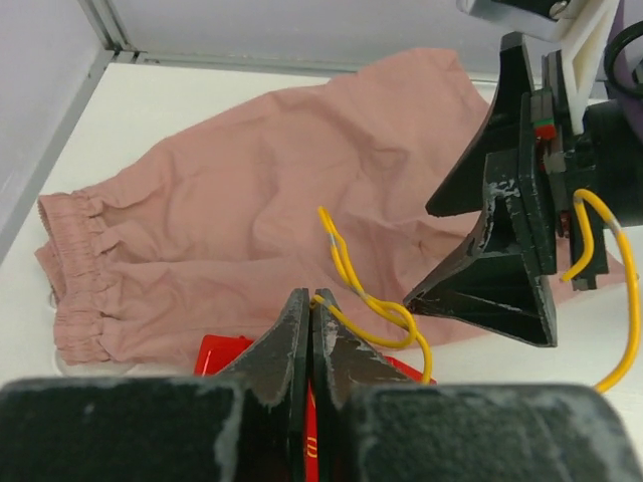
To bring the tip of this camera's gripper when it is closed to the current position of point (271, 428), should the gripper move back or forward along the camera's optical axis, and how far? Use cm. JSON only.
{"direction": "back", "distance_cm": 10.6}

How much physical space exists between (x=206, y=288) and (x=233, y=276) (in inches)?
1.01

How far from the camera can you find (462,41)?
1.859 ft

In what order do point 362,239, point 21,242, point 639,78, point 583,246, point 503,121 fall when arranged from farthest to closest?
point 639,78 > point 21,242 > point 362,239 > point 503,121 > point 583,246

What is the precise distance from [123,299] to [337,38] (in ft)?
1.43

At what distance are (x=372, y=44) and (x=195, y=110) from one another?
25.3 cm

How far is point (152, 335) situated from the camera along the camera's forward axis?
0.35 m

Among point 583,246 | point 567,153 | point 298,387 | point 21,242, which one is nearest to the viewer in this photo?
point 298,387

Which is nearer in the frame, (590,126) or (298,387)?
(298,387)

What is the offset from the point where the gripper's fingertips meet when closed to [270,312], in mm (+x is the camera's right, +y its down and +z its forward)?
(-40, 41, 215)

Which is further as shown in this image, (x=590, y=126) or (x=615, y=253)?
(x=615, y=253)

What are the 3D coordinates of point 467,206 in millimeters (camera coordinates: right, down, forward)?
(96, -23, 285)

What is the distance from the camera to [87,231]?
40.5 cm

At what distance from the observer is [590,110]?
7.13 inches

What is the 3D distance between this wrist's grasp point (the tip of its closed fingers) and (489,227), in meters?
0.08

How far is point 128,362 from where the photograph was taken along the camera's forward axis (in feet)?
1.20

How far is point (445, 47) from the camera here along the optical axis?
576 millimetres

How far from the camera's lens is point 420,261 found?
0.38 metres

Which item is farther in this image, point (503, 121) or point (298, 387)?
point (503, 121)

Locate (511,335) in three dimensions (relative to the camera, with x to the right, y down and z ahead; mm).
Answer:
(94, 47, 214)

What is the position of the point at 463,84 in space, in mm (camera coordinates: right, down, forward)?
(167, -184, 511)

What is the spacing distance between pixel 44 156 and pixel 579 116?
560 mm

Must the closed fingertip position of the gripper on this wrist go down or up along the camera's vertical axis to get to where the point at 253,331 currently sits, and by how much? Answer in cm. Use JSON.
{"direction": "down", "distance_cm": 5.6}

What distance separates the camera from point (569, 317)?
0.40 m

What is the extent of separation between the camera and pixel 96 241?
40.1cm

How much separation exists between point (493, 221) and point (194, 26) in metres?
0.57

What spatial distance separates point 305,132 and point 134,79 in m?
0.26
